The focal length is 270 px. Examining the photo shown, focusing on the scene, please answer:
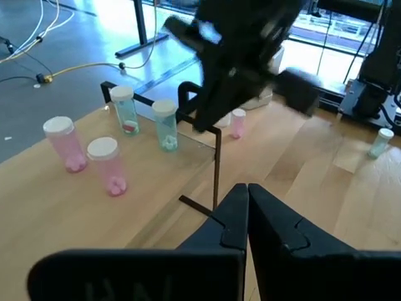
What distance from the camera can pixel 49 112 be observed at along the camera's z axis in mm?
2162

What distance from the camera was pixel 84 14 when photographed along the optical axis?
384.2cm

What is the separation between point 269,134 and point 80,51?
2.926 meters

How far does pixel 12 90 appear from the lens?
2.391 m

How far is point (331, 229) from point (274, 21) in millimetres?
338

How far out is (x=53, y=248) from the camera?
9.96 inches

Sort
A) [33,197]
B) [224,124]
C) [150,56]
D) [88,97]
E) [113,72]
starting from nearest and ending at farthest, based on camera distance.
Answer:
[33,197], [224,124], [88,97], [113,72], [150,56]

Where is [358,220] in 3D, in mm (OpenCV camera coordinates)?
(269, 119, 436)

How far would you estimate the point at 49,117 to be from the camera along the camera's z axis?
211.7 centimetres

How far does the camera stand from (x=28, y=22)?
3486 mm

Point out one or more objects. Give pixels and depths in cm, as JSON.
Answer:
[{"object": "bottles", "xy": [110, 167], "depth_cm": 27.1}]

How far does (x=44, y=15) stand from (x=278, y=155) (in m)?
4.221

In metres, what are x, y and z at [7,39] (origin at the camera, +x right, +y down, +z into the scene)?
(-1.946, -1.119, 2.877)

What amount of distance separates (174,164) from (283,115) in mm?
426

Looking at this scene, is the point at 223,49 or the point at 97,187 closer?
the point at 223,49

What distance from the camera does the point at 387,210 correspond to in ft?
1.474

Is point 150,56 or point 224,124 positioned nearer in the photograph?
point 224,124

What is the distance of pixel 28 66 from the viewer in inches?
106.70
